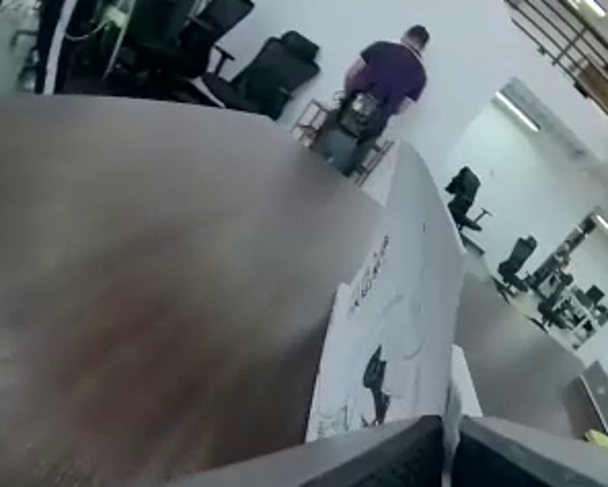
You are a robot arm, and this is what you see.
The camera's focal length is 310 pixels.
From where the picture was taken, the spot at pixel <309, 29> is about 2.53 m away.
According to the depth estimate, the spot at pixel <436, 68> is 2.31 m from the camera.
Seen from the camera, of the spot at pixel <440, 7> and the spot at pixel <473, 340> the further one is the spot at pixel <440, 7>.
